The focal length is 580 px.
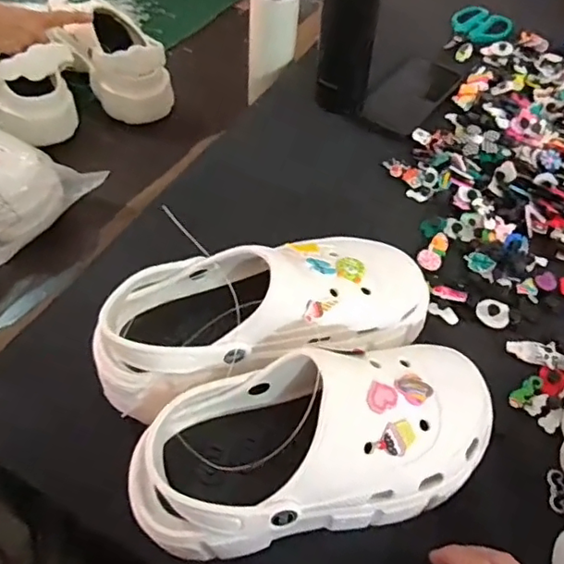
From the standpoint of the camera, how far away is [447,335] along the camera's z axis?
508mm

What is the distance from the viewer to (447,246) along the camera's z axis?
56.5 cm

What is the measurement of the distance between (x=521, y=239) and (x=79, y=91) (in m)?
0.64

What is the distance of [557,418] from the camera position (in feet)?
1.48

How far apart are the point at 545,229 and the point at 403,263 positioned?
20.0 cm

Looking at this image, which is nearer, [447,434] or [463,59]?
[447,434]

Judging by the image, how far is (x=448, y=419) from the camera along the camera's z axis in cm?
38.6

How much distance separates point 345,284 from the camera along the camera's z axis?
43.1 centimetres

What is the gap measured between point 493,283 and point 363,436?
0.25 meters

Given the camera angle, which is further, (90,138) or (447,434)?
(90,138)

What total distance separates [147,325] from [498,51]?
2.063ft

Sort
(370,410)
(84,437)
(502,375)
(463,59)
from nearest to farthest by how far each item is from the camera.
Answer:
(370,410) < (502,375) < (84,437) < (463,59)

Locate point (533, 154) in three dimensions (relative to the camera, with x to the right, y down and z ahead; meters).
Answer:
(0.284, -0.143, 0.623)

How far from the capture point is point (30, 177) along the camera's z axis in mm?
679

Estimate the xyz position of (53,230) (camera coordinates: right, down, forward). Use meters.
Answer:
(-0.270, -0.063, 0.704)

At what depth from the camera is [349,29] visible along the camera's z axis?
62.6 centimetres

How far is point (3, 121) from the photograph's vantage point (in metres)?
0.77

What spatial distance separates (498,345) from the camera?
1.652ft

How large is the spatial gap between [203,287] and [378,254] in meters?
0.14

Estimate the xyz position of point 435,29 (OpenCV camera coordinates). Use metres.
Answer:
(0.276, -0.450, 0.996)

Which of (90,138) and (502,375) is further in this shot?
(90,138)

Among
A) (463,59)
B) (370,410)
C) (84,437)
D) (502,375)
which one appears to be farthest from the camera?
(463,59)
